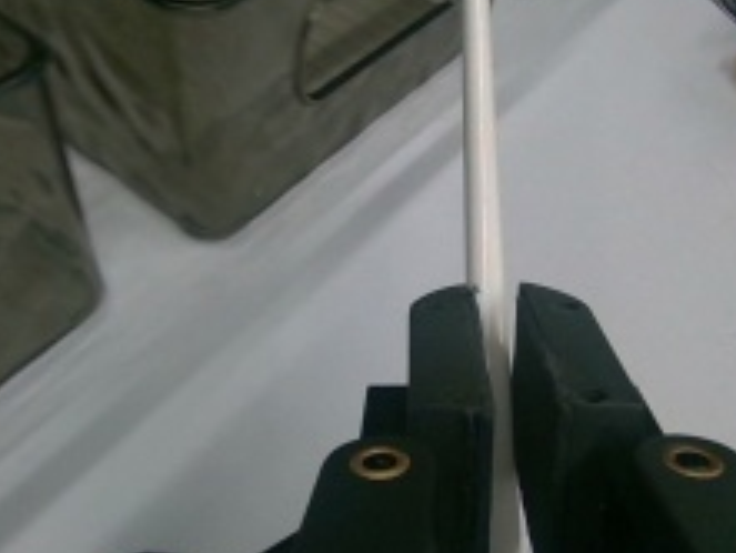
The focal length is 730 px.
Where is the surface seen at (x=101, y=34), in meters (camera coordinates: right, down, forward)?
(-0.061, -0.055, 0.172)

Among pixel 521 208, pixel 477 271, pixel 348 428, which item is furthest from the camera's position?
pixel 521 208

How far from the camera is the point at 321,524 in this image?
62 mm

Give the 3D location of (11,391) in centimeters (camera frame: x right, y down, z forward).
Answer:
(-8.6, 2.8, 18.0)

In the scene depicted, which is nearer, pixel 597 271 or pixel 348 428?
pixel 348 428

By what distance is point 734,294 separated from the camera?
0.227 meters

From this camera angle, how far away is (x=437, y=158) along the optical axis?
246 mm

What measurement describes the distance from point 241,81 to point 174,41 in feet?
0.070

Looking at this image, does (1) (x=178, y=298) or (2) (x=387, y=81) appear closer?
(1) (x=178, y=298)

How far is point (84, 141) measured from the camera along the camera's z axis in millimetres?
219

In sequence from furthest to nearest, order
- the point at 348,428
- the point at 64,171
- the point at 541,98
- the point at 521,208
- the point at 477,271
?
the point at 541,98 > the point at 521,208 > the point at 348,428 > the point at 64,171 > the point at 477,271

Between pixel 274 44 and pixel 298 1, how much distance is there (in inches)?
0.45

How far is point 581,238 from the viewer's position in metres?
0.233

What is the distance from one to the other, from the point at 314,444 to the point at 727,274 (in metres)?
0.148

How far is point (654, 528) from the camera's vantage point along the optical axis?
0.061 metres

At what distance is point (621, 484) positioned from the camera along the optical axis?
0.070 m

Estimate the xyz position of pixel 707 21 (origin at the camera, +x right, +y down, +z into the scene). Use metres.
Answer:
(0.154, -0.115, 0.318)

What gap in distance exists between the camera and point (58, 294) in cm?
17.9

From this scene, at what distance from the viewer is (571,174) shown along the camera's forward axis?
9.81 inches

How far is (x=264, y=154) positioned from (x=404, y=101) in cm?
7.6

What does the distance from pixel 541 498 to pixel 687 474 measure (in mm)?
18

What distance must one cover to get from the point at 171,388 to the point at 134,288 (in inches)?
1.27

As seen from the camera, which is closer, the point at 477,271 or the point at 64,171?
the point at 477,271
